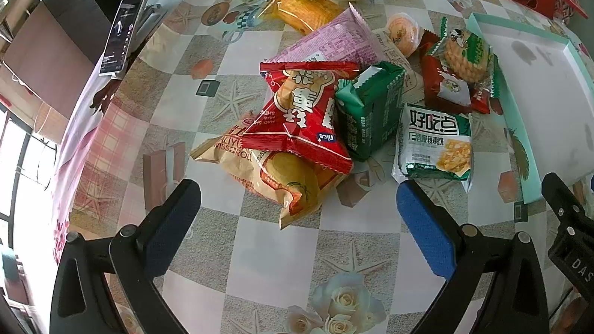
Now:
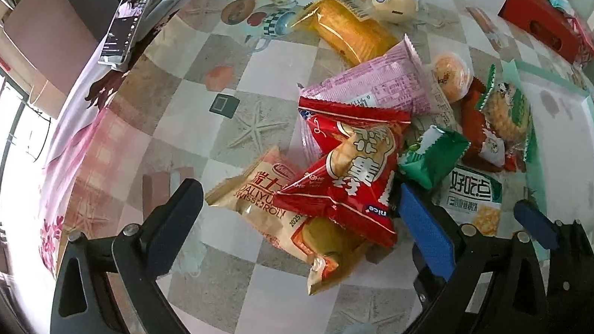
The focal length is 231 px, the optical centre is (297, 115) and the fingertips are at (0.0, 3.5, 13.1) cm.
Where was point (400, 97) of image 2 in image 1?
[345, 50]
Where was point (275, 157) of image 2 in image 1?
[246, 116]
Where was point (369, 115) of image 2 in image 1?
[318, 66]
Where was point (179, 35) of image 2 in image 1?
[166, 40]
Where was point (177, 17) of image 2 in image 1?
[164, 25]
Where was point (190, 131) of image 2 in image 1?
[180, 113]
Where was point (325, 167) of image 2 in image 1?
[274, 102]
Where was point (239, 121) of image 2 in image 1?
[220, 98]
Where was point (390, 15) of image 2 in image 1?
out of view
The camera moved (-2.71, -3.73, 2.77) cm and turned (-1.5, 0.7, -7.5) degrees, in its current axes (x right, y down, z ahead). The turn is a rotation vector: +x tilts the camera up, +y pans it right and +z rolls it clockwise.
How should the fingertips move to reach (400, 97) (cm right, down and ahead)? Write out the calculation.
Match in image 1: (345, 50)
Lens distortion: too large to triangulate
Estimated depth ≈ 14.3 cm
Right of the camera ≈ 6.9 cm
Down from the camera ≈ -1.2 cm
Offset = (right, down, depth) - fingertips = (6.9, -1.2, 14.3) - (0.0, 3.5, 13.1) = (6.9, -4.7, 1.2) cm
Would closing now pinch that exact spot? no
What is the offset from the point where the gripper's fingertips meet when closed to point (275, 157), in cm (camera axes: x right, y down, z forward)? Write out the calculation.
Match in image 1: (246, 116)
Lens distortion: small
Corrected for the turn = (246, 116) rotated by (1.5, -0.7, 7.5) degrees = (244, 103)
Parallax in y = 103 - 157 = -54 px
Pixels from centre = 103 - 115 = -12 px
Depth = (focal length · move down - pixels from centre · move ahead) / parallax = (231 · (-3.73) - (-12) · 2.77) / (-54) = (-861.63 - (-33.24)) / (-54) = -828.39 / (-54) = 15.3 cm
Right of the camera = (x - centre x) · depth / focal length = (275 - 297) · 15.3 / 231 = -1.5 cm
Down from the camera = (y - centre y) · depth / focal length = (157 - 115) · 15.3 / 231 = 2.8 cm
Offset = (right, down, depth) - fingertips = (-1.5, 2.8, 15.3) - (0.0, 3.5, 13.1) = (-1.5, -0.7, 2.2) cm
Would closing now pinch that exact spot? no
